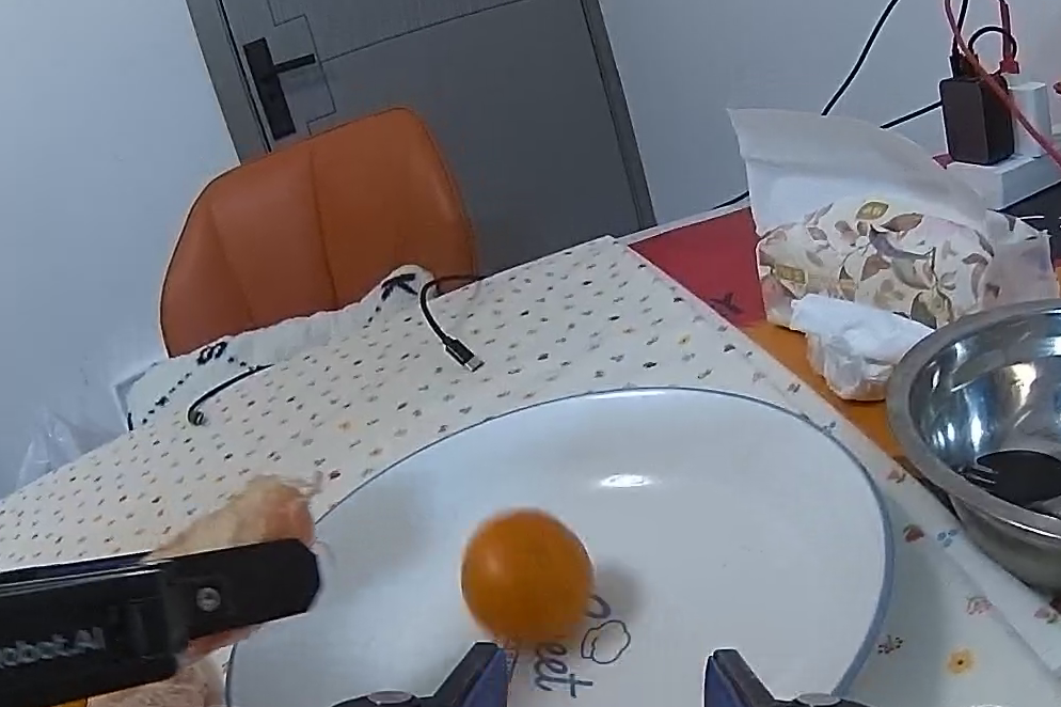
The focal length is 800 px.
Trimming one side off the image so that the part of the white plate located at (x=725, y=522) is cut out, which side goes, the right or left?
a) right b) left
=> a)
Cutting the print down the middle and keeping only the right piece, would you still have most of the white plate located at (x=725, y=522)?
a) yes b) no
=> a)
